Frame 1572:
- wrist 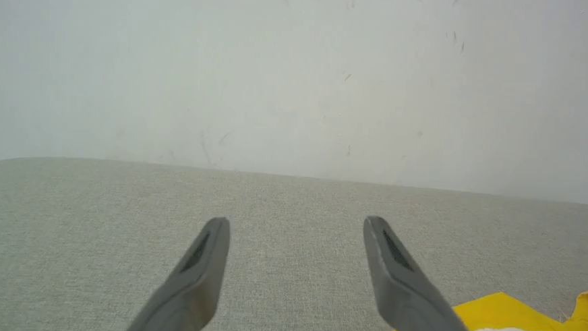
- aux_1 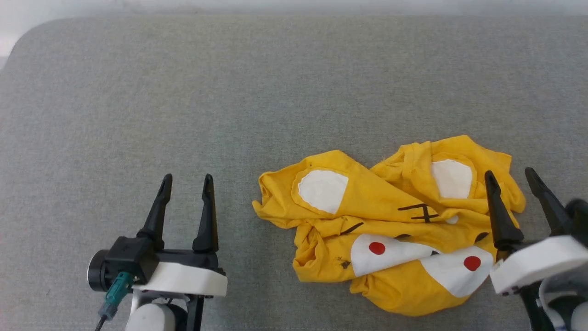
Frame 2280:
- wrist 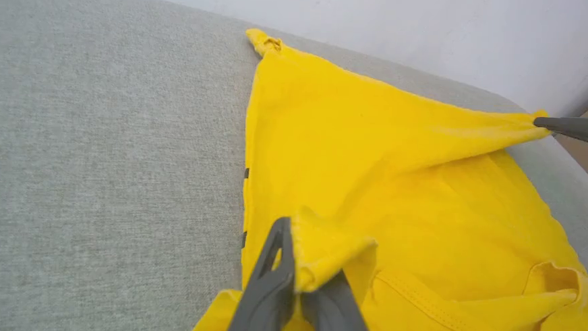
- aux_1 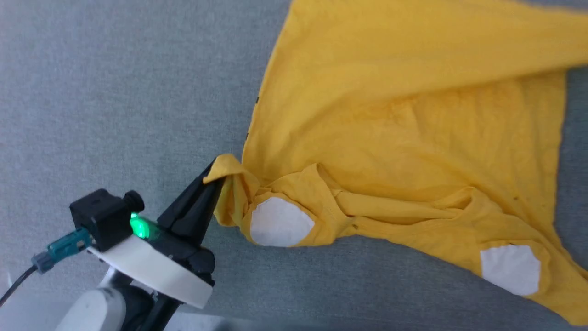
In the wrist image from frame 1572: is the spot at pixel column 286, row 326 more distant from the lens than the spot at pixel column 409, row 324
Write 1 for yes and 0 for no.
1
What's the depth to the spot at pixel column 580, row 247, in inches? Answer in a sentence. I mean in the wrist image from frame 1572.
Looking through the camera, the spot at pixel column 580, row 247 is about 13.1 inches away.
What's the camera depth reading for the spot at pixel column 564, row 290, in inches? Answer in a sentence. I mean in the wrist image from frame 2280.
The range from the camera to the spot at pixel column 564, row 290 is 8.6 inches.
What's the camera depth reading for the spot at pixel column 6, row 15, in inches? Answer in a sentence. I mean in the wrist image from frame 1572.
Relative to the camera, the spot at pixel column 6, row 15 sits at a depth of 19.6 inches.
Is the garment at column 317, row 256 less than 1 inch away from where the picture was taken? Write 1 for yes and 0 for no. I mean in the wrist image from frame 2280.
0
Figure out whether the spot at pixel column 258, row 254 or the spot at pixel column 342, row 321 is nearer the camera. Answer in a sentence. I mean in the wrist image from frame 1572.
In the depth comparison of the spot at pixel column 342, row 321 and the spot at pixel column 258, row 254, the closer one is the spot at pixel column 342, row 321.
